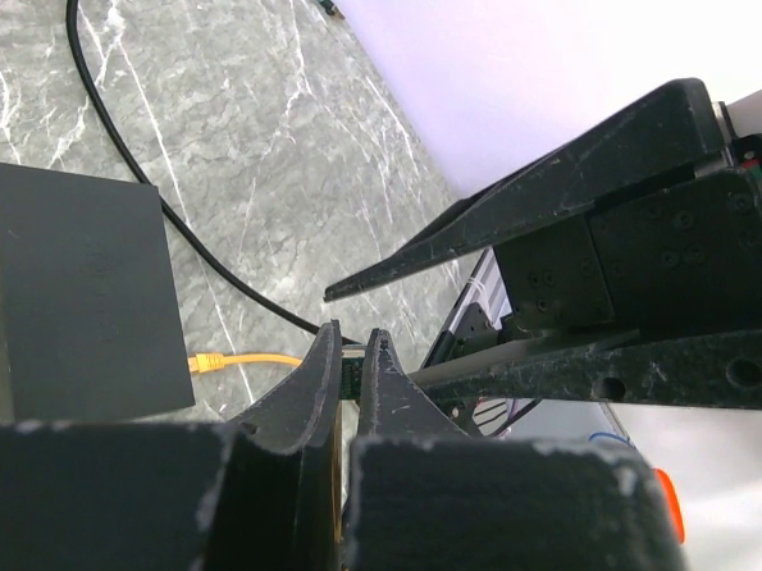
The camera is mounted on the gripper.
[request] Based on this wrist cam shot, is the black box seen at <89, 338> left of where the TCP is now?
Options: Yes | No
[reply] Yes
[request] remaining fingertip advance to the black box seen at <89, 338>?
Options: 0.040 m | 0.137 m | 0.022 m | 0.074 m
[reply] 0.074 m
